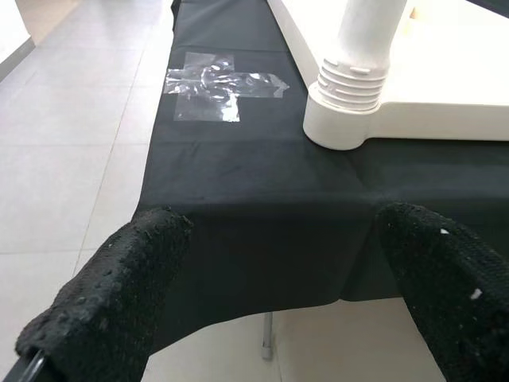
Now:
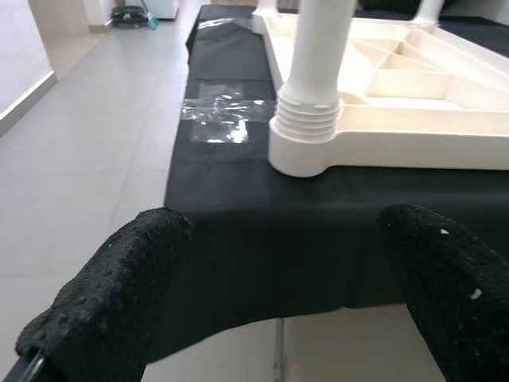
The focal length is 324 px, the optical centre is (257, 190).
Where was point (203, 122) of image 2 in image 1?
[189, 97]
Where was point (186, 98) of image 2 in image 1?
[169, 68]
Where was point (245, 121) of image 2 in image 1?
[236, 96]
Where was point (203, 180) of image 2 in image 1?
[188, 165]
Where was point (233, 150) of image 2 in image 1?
[223, 129]
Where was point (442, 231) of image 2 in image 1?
on the gripper
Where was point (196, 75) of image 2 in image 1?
[182, 41]
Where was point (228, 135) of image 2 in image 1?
[217, 112]
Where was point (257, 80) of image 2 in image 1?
[249, 50]
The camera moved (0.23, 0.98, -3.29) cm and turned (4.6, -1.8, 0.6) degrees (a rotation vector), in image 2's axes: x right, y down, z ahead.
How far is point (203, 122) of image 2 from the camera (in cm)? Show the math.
In image 1: (189, 97)
Lens distortion: small
Without the rotation = (189, 97) rotated by (-4.6, 1.8, -0.6) degrees = (200, 126)
Parallax in y = 126 - 122 = 4 px, too small to triangulate
Estimated depth ~ 35.0 cm
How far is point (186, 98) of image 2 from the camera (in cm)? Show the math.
In image 1: (169, 68)
Lens distortion: small
Without the rotation = (169, 68) rotated by (-4.6, 1.8, -0.6) degrees = (181, 99)
Parallax in x = 181 - 186 = -5 px, too small to triangulate
Estimated depth ~ 39.8 cm
